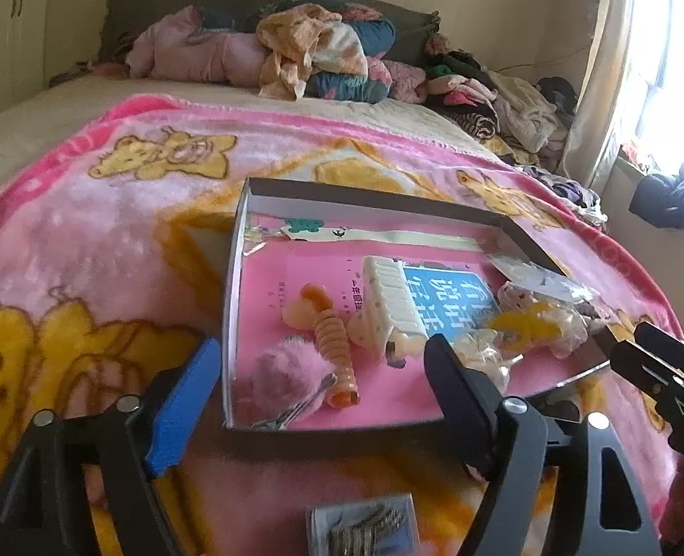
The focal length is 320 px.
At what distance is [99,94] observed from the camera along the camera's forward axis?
0.709 meters

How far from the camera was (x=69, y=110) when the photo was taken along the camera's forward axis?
0.545 meters

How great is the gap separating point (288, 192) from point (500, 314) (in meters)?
0.211

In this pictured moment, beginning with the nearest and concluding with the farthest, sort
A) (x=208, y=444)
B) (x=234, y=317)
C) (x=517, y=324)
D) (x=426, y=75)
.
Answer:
(x=208, y=444) → (x=234, y=317) → (x=517, y=324) → (x=426, y=75)

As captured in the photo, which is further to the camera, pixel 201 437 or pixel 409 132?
pixel 409 132

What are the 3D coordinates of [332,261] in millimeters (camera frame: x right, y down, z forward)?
(-8, -13, 257)

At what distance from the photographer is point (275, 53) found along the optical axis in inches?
34.99

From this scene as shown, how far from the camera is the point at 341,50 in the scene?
92.3 cm

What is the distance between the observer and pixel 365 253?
275mm

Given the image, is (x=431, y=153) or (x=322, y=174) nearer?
(x=322, y=174)

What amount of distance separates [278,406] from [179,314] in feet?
0.311

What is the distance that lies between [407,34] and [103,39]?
6.414 feet

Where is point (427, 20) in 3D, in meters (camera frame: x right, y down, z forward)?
(0.586, -1.614, 1.505)

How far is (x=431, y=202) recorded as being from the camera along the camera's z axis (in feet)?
1.068

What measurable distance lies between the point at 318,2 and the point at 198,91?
0.753 metres

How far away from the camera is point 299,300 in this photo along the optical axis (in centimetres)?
19.1

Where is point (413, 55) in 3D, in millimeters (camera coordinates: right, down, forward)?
(462, -1331, 1574)

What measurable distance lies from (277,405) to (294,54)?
1.111 metres

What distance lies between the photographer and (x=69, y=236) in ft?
0.650

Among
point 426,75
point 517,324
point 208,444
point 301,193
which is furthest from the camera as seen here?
point 426,75

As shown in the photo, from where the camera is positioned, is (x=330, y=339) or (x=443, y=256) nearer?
(x=330, y=339)

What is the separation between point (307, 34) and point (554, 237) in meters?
0.986

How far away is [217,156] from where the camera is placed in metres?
0.376
